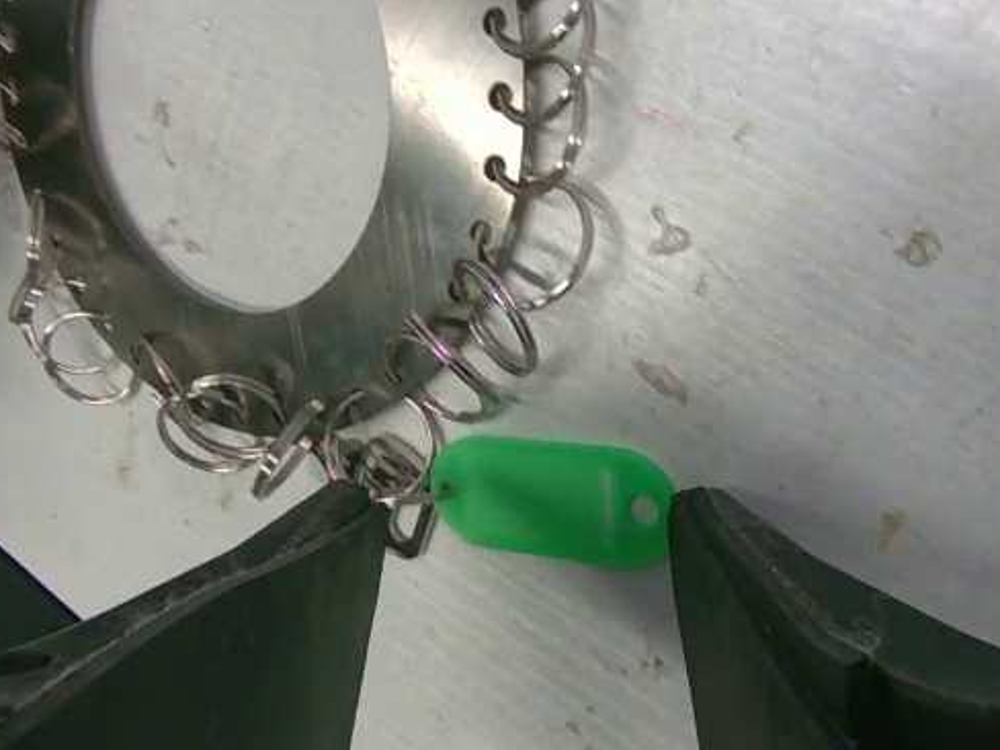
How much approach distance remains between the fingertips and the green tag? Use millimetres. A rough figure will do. 7 millimeters
